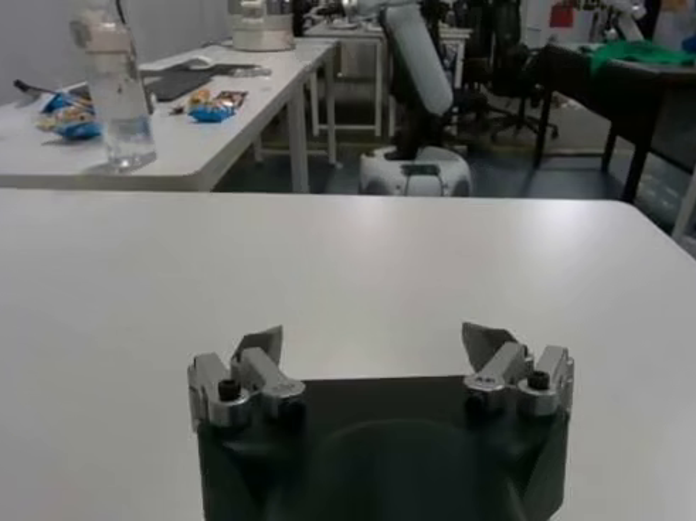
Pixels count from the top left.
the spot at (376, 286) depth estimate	42.7 cm
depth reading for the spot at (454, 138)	348.6 cm
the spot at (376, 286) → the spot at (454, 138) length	329.3 cm
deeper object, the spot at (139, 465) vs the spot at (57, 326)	the spot at (57, 326)
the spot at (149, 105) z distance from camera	104.0 cm
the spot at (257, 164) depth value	325.8 cm
